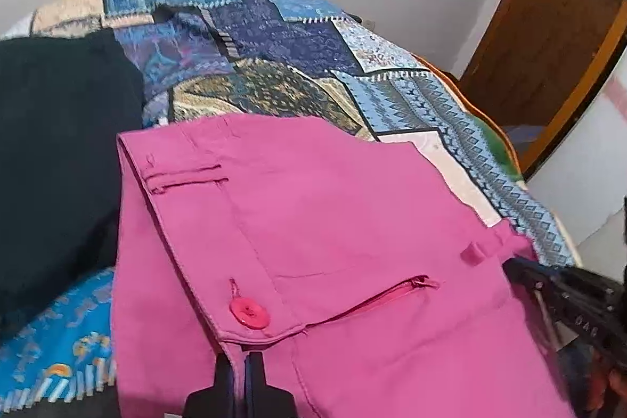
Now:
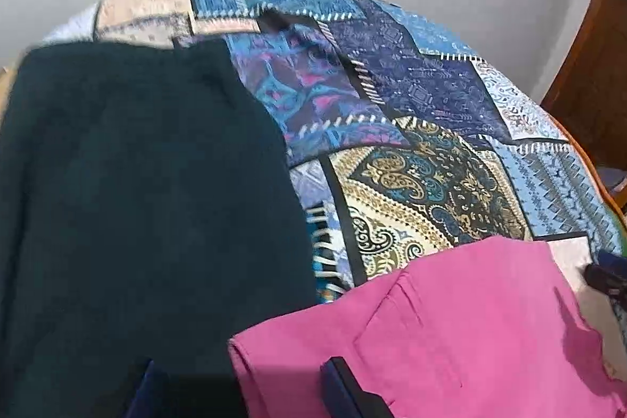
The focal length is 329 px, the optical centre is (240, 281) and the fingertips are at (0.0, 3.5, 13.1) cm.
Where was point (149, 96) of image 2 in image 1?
[58, 65]
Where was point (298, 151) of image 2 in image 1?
[158, 90]
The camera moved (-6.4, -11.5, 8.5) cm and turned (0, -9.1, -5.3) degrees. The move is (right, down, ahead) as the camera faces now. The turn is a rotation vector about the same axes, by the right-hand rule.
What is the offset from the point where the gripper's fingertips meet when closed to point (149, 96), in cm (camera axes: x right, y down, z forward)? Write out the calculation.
In image 1: (58, 65)
Lens distortion: too large to triangulate
Estimated depth ≈ 19.0 cm
Right of the camera ≈ -6.1 cm
Down from the camera ≈ -12.5 cm
Offset = (right, down, depth) - fingertips = (-6.1, -12.5, 19.0) - (0.0, 3.5, 13.1) = (-6.1, -16.0, 5.9) cm
Would the fingertips close on that exact spot? no
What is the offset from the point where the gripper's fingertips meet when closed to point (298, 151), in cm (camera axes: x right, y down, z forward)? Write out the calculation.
In image 1: (158, 90)
Lens distortion: too large to triangulate
Estimated depth ≈ 22.7 cm
Right of the camera ≈ 4.3 cm
Down from the camera ≈ -9.6 cm
Offset = (right, down, depth) - fingertips = (4.3, -9.6, 22.7) - (0.0, 3.5, 13.1) = (4.3, -13.1, 9.6) cm
Would the fingertips close on that exact spot? no
